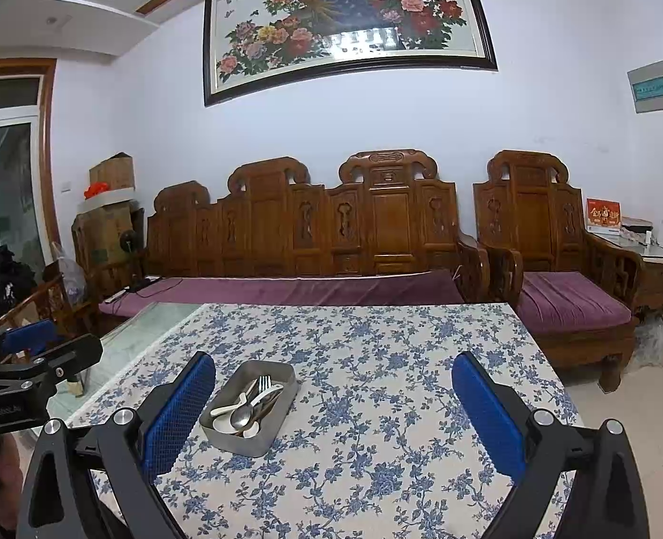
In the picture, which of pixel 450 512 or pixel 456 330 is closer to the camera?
pixel 450 512

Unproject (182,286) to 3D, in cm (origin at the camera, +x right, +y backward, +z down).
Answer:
(-91.4, -163.0, 10.2)

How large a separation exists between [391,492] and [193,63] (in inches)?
94.23

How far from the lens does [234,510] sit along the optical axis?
0.293 m

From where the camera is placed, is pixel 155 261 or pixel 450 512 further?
pixel 155 261

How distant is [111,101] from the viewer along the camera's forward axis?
5.749 feet

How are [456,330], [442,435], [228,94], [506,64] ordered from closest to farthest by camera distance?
1. [442,435]
2. [456,330]
3. [506,64]
4. [228,94]

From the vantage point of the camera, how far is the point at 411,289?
1.267m

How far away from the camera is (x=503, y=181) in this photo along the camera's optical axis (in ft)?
4.319

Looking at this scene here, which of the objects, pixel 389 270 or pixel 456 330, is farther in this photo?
pixel 389 270

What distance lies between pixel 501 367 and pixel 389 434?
0.985ft

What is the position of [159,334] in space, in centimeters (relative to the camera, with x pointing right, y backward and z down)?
(-56.8, -83.1, 21.1)

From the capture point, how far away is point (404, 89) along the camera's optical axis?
4.378 ft

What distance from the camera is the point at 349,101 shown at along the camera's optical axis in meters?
1.425

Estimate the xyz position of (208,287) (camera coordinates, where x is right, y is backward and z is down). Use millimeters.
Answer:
(-701, -1575, 99)

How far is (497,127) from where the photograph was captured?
126.3cm

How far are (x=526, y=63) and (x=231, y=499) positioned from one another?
2.121 meters

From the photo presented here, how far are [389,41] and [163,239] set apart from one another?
196.4 centimetres

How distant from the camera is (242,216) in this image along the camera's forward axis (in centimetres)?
170.0

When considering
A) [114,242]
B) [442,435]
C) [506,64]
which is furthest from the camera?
[114,242]

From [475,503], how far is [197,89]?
232.2cm

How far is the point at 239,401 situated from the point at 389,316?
48.4cm

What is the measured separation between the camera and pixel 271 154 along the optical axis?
1.615 meters
